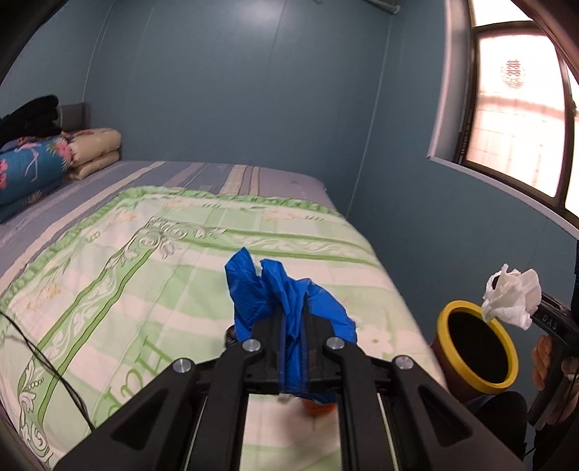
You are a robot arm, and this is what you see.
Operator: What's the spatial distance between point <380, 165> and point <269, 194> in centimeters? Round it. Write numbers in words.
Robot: Eighty-two centimetres
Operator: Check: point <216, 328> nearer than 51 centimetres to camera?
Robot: Yes
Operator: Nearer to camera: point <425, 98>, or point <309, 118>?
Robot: Point <425, 98>
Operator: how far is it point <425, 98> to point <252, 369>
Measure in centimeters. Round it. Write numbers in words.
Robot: One hundred thirty-three centimetres
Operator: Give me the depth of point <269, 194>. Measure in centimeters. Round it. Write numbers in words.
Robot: One hundred four centimetres
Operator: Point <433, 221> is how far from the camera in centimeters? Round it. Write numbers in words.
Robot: Eighty-one centimetres
